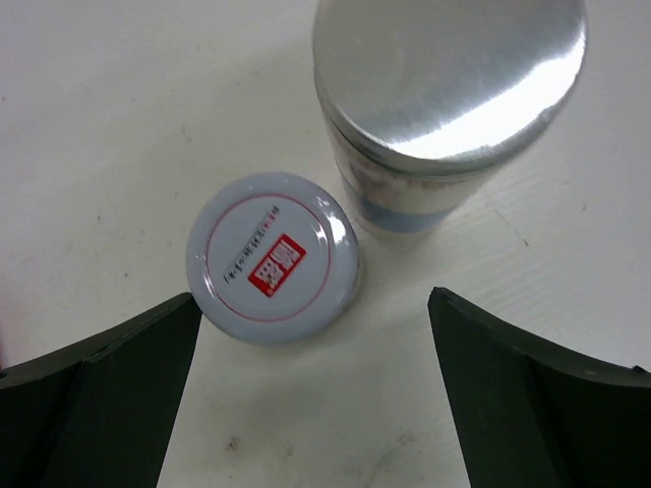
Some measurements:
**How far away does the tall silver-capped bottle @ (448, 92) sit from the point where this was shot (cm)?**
That's 8.3 centimeters.

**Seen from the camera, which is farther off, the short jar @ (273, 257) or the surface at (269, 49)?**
The surface at (269, 49), I'd say.

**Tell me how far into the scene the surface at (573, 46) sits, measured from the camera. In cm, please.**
It's 8.1 centimeters away.

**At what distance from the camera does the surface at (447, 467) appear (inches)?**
Estimated at 8.5 inches.

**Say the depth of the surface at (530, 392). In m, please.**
Somewhere near 0.074 meters.

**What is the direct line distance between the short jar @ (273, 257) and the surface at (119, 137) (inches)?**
Estimated: 7.0 inches.

